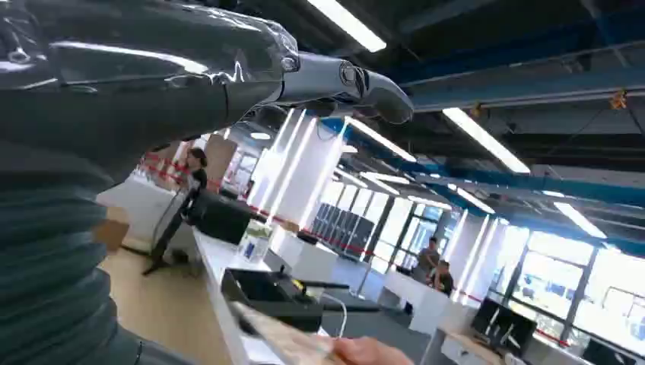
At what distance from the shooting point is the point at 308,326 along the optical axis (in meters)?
0.514
